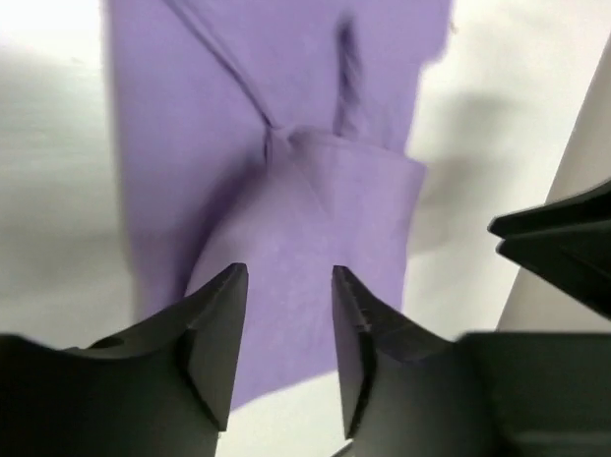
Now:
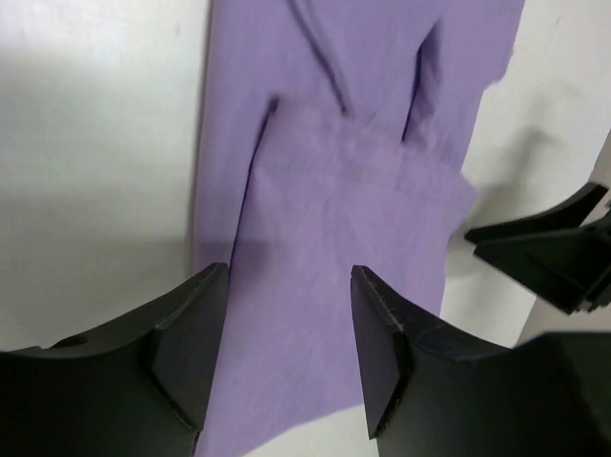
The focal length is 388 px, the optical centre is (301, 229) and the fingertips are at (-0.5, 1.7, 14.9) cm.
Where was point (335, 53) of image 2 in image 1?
[240, 64]
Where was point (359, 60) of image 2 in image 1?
[264, 66]
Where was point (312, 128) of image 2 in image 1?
[235, 133]
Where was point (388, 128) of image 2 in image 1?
[313, 122]
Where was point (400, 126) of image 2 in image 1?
[329, 118]
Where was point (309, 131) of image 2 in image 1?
[233, 136]
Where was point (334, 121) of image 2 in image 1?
[257, 125]
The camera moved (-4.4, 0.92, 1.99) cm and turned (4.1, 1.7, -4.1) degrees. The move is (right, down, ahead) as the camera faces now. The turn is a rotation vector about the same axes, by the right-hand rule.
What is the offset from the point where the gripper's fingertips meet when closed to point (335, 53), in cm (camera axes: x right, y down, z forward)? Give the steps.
Match in image 1: (240, 64)
Lens distortion: small
Without the rotation = (240, 64) rotated by (-4.1, -1.7, 4.1) degrees = (241, 91)
Disparity in x = 241 - 335 = -94 px
Pixels from centre = 241 - 301 = -60 px
Depth = (focal length * move right - pixels from centre * move ahead) / disparity = (388 * (-4.4) - (-60) * 1.99) / (-94) = (-1707.2 - (-119.4)) / (-94) = -1587.8 / (-94) = 16.9 cm
Right of the camera = (x - centre x) * depth / focal length = (335 - 301) * 16.9 / 388 = 1.5 cm
Down from the camera = (y - centre y) * depth / focal length = (53 - 229) * 16.9 / 388 = -7.7 cm
Offset = (right, down, depth) - fingertips = (1.5, -7.7, 16.9) - (-0.5, 1.7, 14.9) = (2.0, -9.4, 2.0) cm
Between the fingers? no
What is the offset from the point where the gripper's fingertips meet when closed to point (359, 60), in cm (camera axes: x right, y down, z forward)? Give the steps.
Match in image 1: (264, 66)
Lens distortion: small
Without the rotation = (264, 66) rotated by (-4.1, -1.7, 4.1) degrees = (264, 95)
Disparity in x = 264 - 359 = -95 px
Pixels from centre = 264 - 301 = -37 px
Depth = (focal length * move right - pixels from centre * move ahead) / disparity = (388 * (-4.4) - (-37) * 1.99) / (-95) = (-1707.2 - (-73.63)) / (-95) = -1633.57 / (-95) = 17.2 cm
Right of the camera = (x - centre x) * depth / focal length = (359 - 301) * 17.2 / 388 = 2.6 cm
Down from the camera = (y - centre y) * depth / focal length = (60 - 229) * 17.2 / 388 = -7.5 cm
Offset = (right, down, depth) - fingertips = (2.6, -7.5, 17.2) - (-0.5, 1.7, 14.9) = (3.1, -9.2, 2.3) cm
Between the fingers? no
